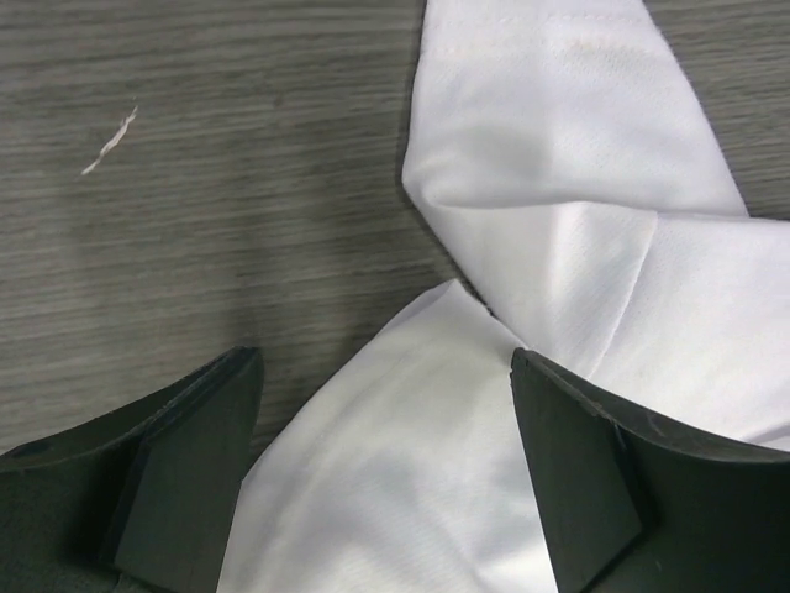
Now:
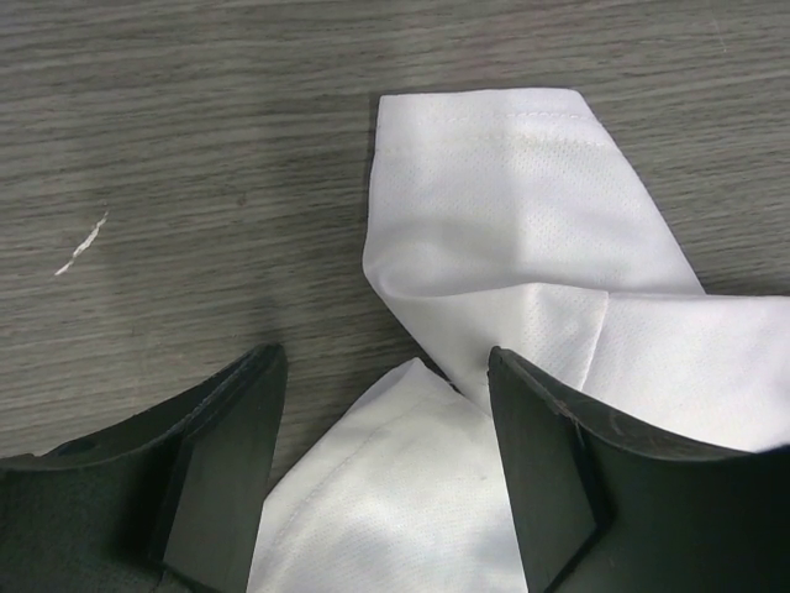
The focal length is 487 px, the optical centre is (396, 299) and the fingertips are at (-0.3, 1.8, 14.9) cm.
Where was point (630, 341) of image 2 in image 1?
[677, 263]
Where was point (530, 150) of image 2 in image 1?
[583, 57]
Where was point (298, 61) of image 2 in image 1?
out of view
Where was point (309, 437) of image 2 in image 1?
[340, 357]
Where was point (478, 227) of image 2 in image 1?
[524, 140]
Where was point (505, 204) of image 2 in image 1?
[554, 116]
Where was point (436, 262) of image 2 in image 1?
[478, 176]
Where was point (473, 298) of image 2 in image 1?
[516, 214]
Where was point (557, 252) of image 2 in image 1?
[605, 169]
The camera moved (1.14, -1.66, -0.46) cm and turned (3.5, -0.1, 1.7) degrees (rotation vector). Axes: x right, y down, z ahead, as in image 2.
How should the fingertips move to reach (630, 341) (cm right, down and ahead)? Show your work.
In image 1: (677, 263)
Lens distortion: small
With the camera's turn undone = (677, 263) rotated by (-3.5, 0.1, -1.7) degrees = (676, 284)
Disparity in y = 284 − 341 = -57 px
Pixels from centre = 284 − 299 = -15 px
Depth = (focal length × move down − pixels from centre × move ahead) ÷ disparity = (487 × (-1.66) − (-15) × (-0.46)) ÷ (-57) = (-808.42 − 6.9) ÷ (-57) = -815.32 ÷ (-57) = 14.3 cm
Right of the camera = (x − centre x) × depth ÷ focal length = (630 − 396) × 14.3 ÷ 487 = 6.9 cm
Down from the camera = (y − centre y) × depth ÷ focal length = (341 − 299) × 14.3 ÷ 487 = 1.2 cm
From the fingertips = (right, down, depth) − fingertips = (6.9, 1.2, 14.3) − (-0.3, 1.8, 14.9) = (7.2, -0.6, -0.6) cm
Between the fingers? no
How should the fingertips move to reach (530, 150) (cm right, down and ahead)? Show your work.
In image 1: (583, 57)
Lens distortion: small
With the camera's turn undone = (583, 57) rotated by (-3.5, 0.1, -1.7) degrees = (572, 88)
Disparity in y = 88 − 150 = -62 px
Pixels from centre = 88 − 299 = -211 px
Depth = (focal length × move down − pixels from centre × move ahead) ÷ disparity = (487 × (-1.66) − (-211) × (-0.46)) ÷ (-62) = (-808.42 − 97.06) ÷ (-62) = -905.48 ÷ (-62) = 14.6 cm
Right of the camera = (x − centre x) × depth ÷ focal length = (530 − 396) × 14.6 ÷ 487 = 4.0 cm
Down from the camera = (y − centre y) × depth ÷ focal length = (150 − 299) × 14.6 ÷ 487 = -4.5 cm
From the fingertips = (right, down, depth) − fingertips = (4.0, -4.5, 14.6) − (-0.3, 1.8, 14.9) = (4.3, -6.3, -0.3) cm
Between the fingers? no
